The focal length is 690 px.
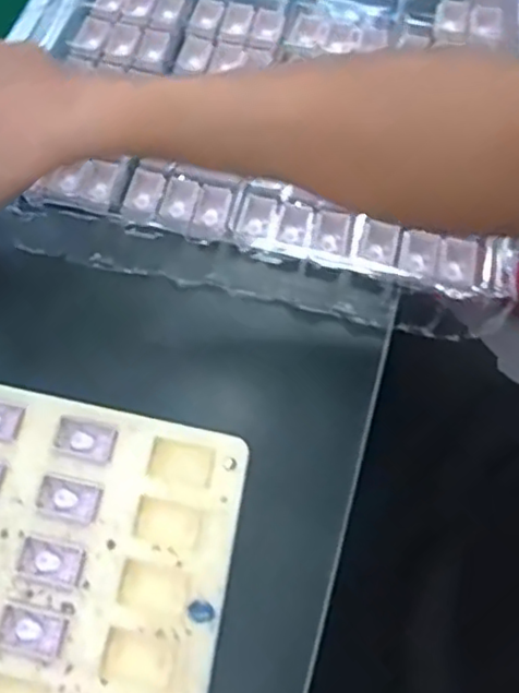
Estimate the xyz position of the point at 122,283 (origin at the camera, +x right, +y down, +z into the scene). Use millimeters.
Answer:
(-90, -42, 440)

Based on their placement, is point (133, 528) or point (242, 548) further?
point (242, 548)

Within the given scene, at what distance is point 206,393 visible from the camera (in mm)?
437

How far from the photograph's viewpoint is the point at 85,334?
435 millimetres

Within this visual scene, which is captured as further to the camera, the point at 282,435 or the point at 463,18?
the point at 463,18

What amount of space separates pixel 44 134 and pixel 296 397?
9.09 inches

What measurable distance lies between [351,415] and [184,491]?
0.390 ft

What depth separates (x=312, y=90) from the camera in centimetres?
28.5

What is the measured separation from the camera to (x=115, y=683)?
0.343m

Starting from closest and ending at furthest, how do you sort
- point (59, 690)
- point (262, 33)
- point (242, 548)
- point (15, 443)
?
point (59, 690), point (15, 443), point (242, 548), point (262, 33)

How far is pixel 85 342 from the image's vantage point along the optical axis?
0.435 metres

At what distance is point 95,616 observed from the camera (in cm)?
35.2

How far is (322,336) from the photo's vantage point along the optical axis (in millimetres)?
443

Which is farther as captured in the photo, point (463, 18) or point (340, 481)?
point (463, 18)

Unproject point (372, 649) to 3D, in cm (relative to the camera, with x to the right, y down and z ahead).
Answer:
(5.8, 16.4, 41.5)

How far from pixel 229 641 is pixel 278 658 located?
0.028 metres

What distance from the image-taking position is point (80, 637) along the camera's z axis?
34.8cm

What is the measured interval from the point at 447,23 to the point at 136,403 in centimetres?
37.5

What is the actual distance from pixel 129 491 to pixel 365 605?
150 mm

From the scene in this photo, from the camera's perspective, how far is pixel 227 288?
44.5 centimetres

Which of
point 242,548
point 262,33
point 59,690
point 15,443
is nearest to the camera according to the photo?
point 59,690

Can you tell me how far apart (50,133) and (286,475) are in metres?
0.250

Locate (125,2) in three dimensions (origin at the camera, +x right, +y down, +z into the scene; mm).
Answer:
(-107, -276, 516)
